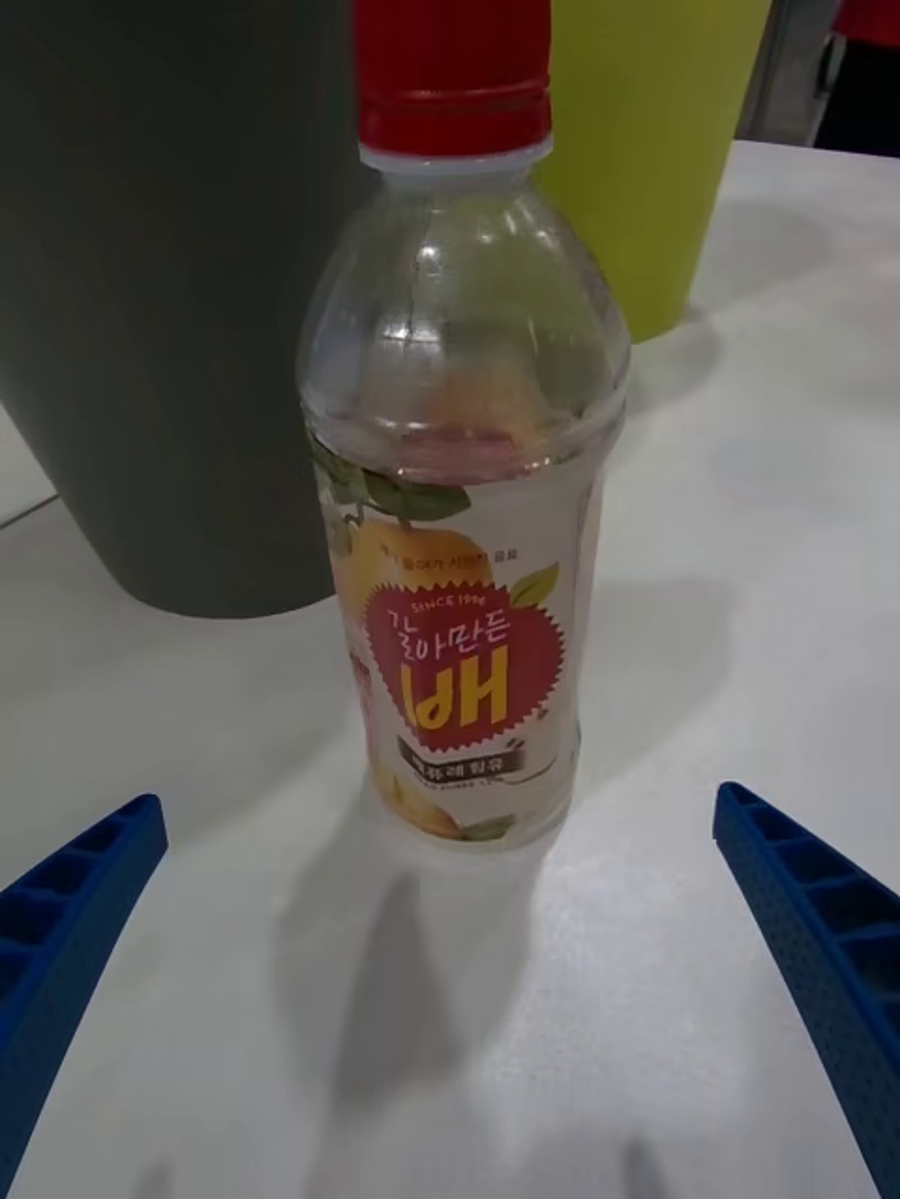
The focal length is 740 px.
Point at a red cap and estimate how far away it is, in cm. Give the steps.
Pixel: (454, 75)
Endpoints: (359, 80), (548, 80)
Size in the image = 548 − 359 = 189 px
Actual size ≈ 2.9 cm
Depth = focal length × actual size / size in the image = 740 × 2.9 / 189 = 11.4 cm
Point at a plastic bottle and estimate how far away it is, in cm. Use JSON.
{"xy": [460, 450], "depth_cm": 12.9}
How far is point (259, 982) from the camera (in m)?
0.206
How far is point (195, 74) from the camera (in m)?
0.173
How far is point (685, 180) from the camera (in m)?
0.410
